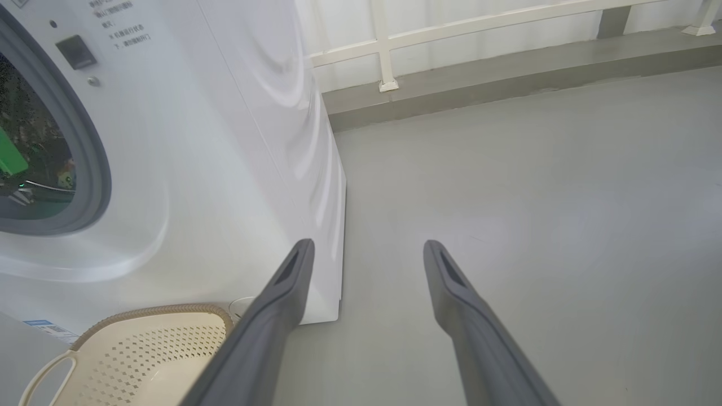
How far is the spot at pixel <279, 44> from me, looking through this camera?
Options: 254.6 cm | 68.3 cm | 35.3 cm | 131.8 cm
35.3 cm
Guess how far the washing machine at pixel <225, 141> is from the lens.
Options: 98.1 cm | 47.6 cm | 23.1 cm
23.1 cm
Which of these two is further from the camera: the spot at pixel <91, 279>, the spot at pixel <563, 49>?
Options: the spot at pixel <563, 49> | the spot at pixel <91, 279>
the spot at pixel <563, 49>
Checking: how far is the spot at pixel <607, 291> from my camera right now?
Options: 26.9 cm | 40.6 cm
40.6 cm
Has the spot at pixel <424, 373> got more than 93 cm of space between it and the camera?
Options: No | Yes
No
